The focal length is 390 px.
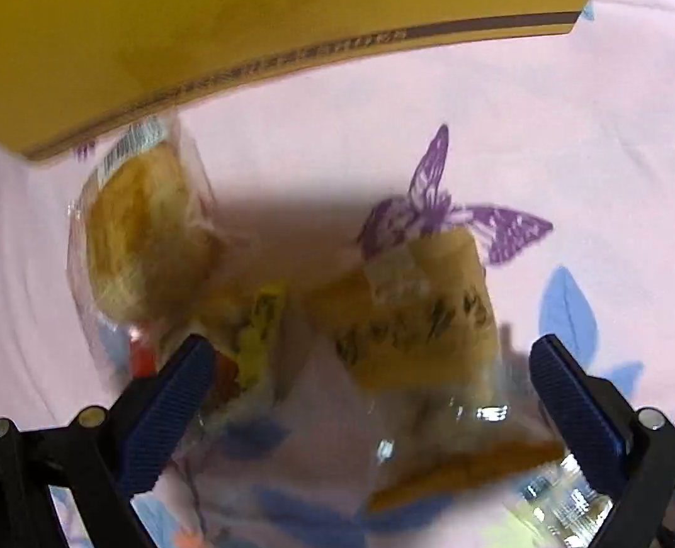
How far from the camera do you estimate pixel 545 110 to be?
5.51 inches

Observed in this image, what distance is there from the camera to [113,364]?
16.0cm

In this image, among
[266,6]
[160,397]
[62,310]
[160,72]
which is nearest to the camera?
[160,397]

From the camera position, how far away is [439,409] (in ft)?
0.356

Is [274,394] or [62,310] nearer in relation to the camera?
[274,394]

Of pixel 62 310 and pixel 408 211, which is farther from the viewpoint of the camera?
pixel 62 310

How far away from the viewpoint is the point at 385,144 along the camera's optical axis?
0.151 meters

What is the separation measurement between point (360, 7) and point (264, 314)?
120 millimetres

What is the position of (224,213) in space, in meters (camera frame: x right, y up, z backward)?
(-0.048, 0.025, -0.159)

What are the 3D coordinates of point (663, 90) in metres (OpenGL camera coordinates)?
(0.167, 0.089, -0.128)

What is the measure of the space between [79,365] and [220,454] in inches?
3.49

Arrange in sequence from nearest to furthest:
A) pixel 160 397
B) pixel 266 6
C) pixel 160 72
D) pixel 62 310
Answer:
1. pixel 160 397
2. pixel 266 6
3. pixel 160 72
4. pixel 62 310

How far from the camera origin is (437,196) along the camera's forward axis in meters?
0.145

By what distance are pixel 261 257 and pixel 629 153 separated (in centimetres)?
16.8

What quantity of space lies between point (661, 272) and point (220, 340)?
7.08 inches

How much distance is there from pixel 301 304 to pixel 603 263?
123 mm

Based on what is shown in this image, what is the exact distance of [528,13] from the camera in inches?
4.99

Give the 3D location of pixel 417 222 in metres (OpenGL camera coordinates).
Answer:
(0.031, 0.020, -0.145)

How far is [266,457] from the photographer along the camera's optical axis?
5.66 inches

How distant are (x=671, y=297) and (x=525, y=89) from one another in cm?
11.5

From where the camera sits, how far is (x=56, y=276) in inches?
6.82

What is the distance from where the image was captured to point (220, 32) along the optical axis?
0.402ft

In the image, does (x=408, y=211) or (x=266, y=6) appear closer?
(x=266, y=6)
